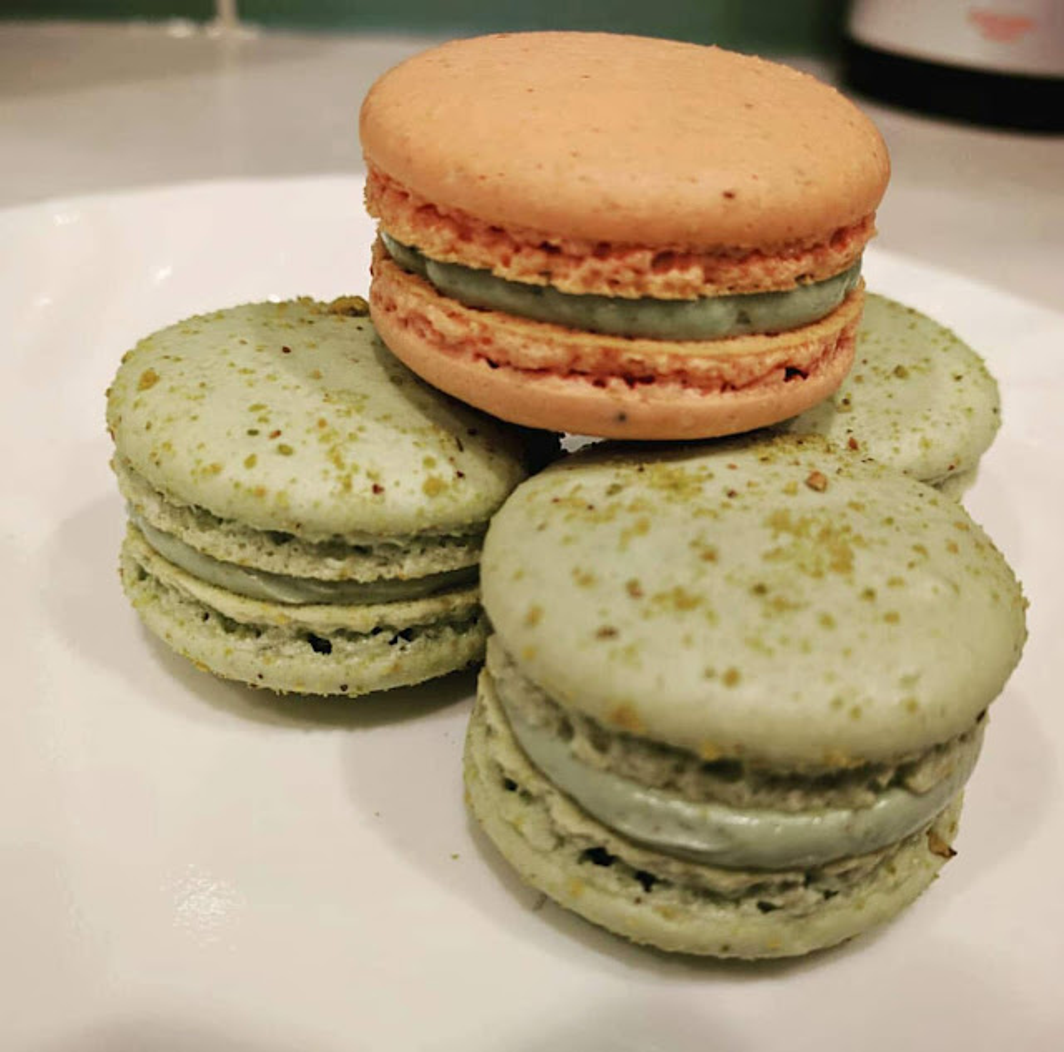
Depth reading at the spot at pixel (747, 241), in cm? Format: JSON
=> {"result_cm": 15.3}
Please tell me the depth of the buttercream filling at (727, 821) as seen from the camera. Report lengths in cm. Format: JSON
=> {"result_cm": 14.1}
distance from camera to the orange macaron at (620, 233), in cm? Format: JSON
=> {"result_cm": 15.1}
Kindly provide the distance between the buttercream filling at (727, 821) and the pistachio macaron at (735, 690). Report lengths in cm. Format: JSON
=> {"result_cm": 1.2}
